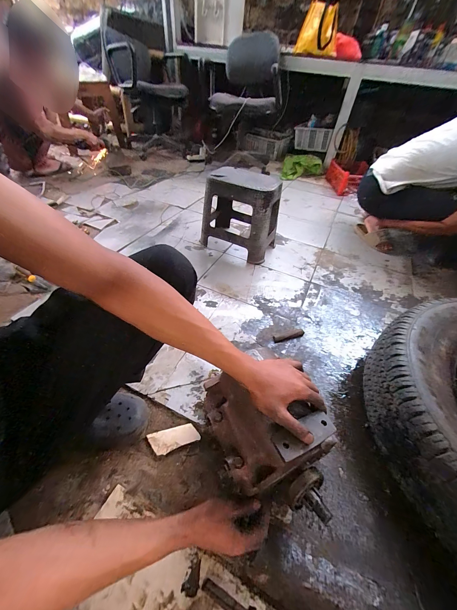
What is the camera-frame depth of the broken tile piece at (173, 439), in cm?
55.5
